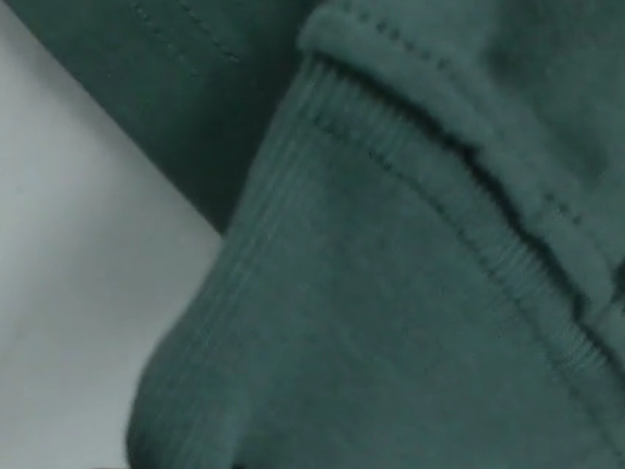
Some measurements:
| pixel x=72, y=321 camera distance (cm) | 21.8 |
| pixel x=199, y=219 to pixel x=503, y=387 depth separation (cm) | 3.9 |
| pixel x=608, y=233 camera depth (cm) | 17.8 |
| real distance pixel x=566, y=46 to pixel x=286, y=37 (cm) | 4.5 |
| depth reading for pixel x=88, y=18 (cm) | 20.1 |
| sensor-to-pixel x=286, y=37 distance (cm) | 20.0 |
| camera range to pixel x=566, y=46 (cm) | 17.4 |
